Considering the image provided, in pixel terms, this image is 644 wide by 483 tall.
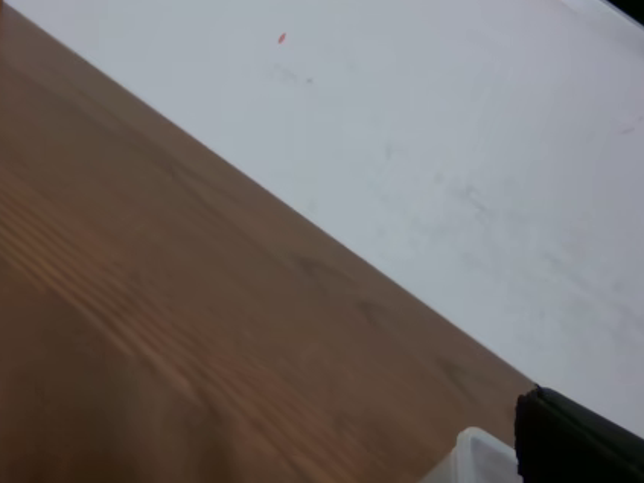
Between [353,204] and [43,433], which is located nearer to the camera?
[43,433]

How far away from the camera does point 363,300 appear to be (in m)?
0.578

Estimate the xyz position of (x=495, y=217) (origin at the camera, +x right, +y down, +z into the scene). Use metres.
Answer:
(0.200, -0.029, 0.599)

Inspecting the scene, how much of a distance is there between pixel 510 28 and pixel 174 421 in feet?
1.609

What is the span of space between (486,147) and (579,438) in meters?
0.535

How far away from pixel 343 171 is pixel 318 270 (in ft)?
0.431

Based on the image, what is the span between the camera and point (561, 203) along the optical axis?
1.893 ft

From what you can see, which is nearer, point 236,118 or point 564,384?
point 236,118

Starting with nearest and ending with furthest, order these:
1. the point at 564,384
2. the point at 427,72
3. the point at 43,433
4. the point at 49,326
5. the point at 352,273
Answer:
the point at 43,433 < the point at 49,326 < the point at 427,72 < the point at 352,273 < the point at 564,384

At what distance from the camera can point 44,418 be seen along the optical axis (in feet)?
0.871

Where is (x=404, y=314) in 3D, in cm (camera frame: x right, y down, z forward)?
(9.7, 8.8, 60.9)

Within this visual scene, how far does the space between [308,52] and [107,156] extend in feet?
0.848

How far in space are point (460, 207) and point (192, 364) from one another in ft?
1.244

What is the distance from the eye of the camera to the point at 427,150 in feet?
1.926

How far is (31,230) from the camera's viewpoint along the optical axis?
1.185 feet

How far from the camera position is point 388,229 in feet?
2.079

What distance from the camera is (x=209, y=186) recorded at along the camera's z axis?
1.878 feet

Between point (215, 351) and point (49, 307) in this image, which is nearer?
point (49, 307)

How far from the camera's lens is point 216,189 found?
0.576m

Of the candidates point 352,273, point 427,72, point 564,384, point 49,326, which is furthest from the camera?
point 564,384

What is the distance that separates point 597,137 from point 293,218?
346mm

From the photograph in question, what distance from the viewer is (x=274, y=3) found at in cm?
56.6

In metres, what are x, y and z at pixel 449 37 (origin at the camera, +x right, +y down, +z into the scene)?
(0.134, -0.217, 0.540)
